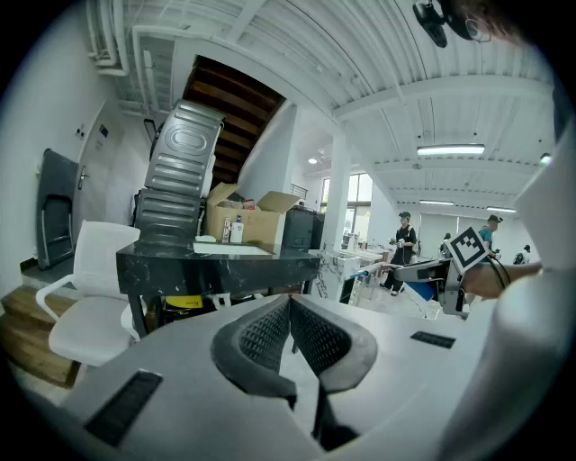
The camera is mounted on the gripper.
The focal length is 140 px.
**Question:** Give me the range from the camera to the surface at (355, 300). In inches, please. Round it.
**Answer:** Its depth is about 62 inches.

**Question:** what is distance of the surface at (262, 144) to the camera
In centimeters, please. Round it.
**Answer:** I'd say 225 centimeters.

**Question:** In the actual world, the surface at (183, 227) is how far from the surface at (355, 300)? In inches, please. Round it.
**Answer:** Approximately 82 inches.

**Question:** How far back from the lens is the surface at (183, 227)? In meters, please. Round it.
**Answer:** About 0.98 meters from the camera.

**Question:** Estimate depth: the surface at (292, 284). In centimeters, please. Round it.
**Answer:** That's 76 centimeters.

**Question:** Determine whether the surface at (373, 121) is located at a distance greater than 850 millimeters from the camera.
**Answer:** Yes

